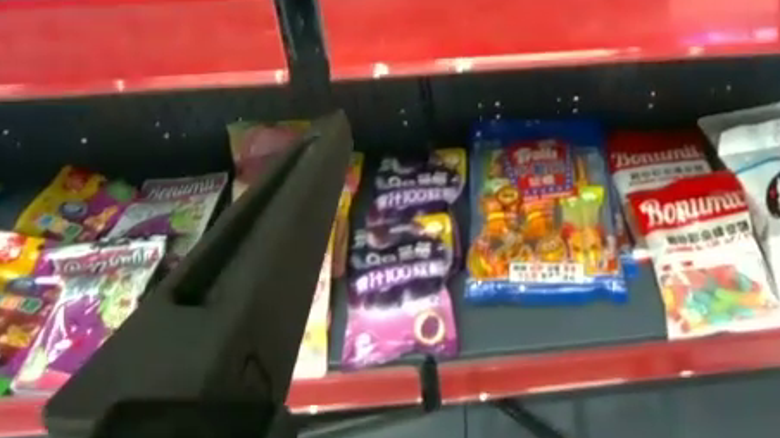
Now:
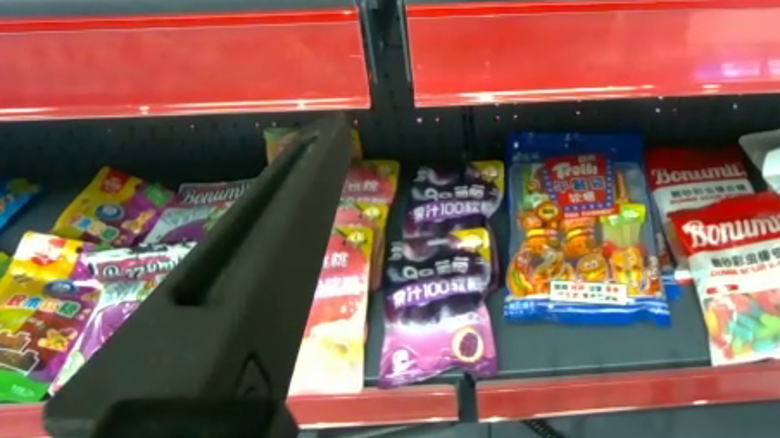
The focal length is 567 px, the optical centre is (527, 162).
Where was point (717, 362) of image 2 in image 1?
[672, 337]
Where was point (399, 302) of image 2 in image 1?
[362, 288]
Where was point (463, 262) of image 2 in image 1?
[425, 248]
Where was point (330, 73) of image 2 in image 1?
[246, 50]
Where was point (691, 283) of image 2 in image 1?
[648, 261]
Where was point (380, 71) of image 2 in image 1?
[298, 47]
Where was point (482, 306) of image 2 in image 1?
[443, 289]
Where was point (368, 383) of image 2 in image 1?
[331, 367]
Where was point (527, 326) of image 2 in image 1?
[487, 307]
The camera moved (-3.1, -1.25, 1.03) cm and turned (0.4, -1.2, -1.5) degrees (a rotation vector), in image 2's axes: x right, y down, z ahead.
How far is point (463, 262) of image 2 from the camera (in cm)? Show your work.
In image 1: (425, 248)
Lens distortion: small
Corrected for the turn = (425, 248) rotated by (-0.4, 1.2, 1.5) degrees = (435, 249)
Parallax in x = 435 - 463 = -28 px
Pixels from centre = 435 - 527 = -92 px
Depth = (focal length * move right - pixels from centre * move ahead) / parallax = (567 * (-3.1) - (-92) * 1.03) / (-28) = (-1757.7 - (-94.76)) / (-28) = -1662.94 / (-28) = 59.4 cm
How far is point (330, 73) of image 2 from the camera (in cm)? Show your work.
In image 1: (246, 50)
Lens distortion: small
Corrected for the turn = (246, 50) rotated by (-0.4, 1.2, 1.5) degrees = (264, 48)
Parallax in x = 264 - 330 = -66 px
Pixels from centre = 264 - 527 = -263 px
Depth = (focal length * move right - pixels from centre * move ahead) / parallax = (567 * (-3.1) - (-263) * 1.03) / (-66) = (-1757.7 - (-270.89)) / (-66) = -1486.81 / (-66) = 22.5 cm
